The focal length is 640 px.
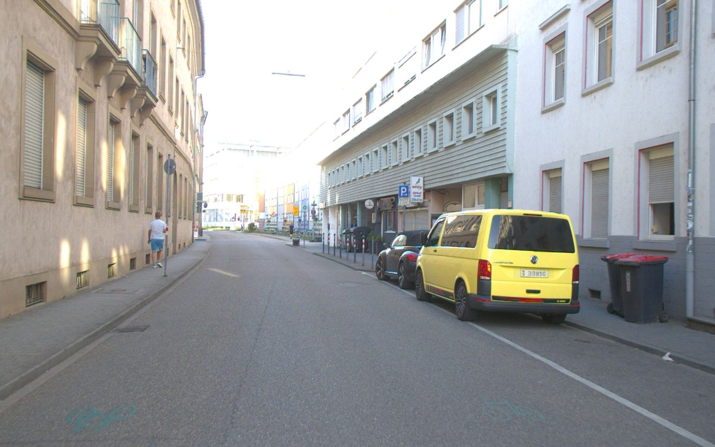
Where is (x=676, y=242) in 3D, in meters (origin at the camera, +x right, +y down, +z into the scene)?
(5.41, 0.31, 10.88)

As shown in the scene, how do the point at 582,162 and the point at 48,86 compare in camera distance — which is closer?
the point at 48,86

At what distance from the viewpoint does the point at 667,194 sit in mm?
11545

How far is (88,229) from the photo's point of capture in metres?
13.8

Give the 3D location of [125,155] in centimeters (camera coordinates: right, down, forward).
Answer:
(-634, -178, 1747)

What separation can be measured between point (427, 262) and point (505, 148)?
600cm

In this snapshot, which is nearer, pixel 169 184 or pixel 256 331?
pixel 256 331

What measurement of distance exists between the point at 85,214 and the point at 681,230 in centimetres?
1149

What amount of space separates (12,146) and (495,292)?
25.4ft

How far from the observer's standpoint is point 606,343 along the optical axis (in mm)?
9432

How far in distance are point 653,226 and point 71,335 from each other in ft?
33.3

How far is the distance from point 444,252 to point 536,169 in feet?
18.2

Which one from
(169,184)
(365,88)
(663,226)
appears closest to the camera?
(663,226)

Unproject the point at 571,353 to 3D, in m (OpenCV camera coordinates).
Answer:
(2.79, 1.62, 8.37)

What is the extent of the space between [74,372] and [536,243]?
23.7 feet

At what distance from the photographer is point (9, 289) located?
946 cm

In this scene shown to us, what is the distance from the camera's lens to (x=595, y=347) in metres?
8.98

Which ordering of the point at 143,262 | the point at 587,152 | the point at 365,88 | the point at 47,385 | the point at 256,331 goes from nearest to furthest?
the point at 47,385, the point at 256,331, the point at 587,152, the point at 143,262, the point at 365,88

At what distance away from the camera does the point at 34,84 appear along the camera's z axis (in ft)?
35.8

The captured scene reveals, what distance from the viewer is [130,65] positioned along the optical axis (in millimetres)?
15510

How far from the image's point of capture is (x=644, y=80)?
12.0 meters

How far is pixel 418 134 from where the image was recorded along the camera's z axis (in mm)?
27161
